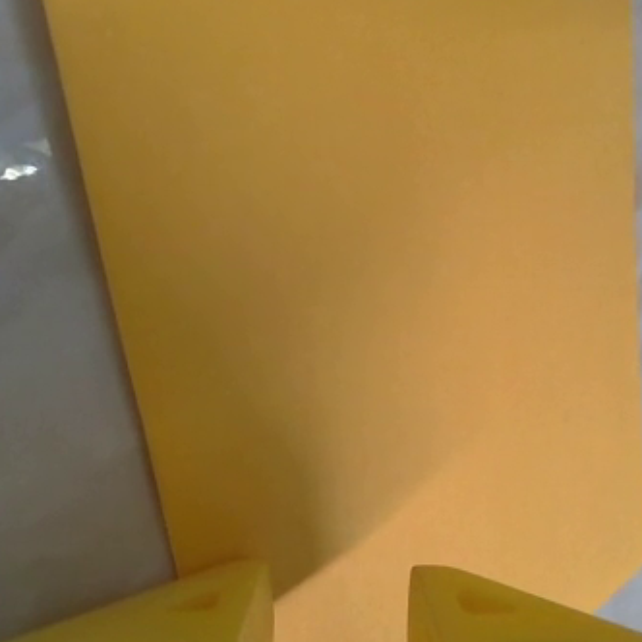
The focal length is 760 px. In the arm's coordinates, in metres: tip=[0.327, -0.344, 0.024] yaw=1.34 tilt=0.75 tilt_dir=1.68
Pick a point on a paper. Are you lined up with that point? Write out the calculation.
Paper: at (347, 200)
Going straight down, the gripper lands at: (306, 577)
Error right in the image ~ 0.006 m
Error up in the image ~ 0.049 m
Image right, in the arm's axes = (cos(yaw), sin(yaw)) = (cos(1.34), sin(1.34)) = (0.229, 0.973)
Image up, in the arm's axes = (-sin(yaw), cos(yaw)) = (-0.973, 0.229)
Move = error right * image right + error up * image up = 0.006 * (0.229, 0.973) + 0.049 * (-0.973, 0.229) = (-0.046, 0.017) m
New position = tip + move = (0.327, -0.344) + (-0.046, 0.017) = (0.281, -0.327) m
Distance to move = sqrt((-0.046)**2 + 0.017**2) = 0.049 m
Lined up (within 0.02 m)? 0.049 >= 0.02, so no
